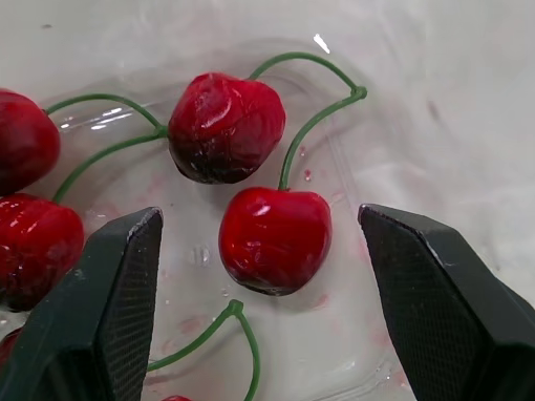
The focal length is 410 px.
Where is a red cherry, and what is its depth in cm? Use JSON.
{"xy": [228, 119], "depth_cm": 10.9}
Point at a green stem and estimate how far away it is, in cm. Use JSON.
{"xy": [235, 310], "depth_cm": 12.3}
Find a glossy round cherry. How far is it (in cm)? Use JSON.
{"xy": [27, 243], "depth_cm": 10.6}
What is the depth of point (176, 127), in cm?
11.5
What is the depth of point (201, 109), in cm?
11.1
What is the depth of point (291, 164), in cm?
13.0
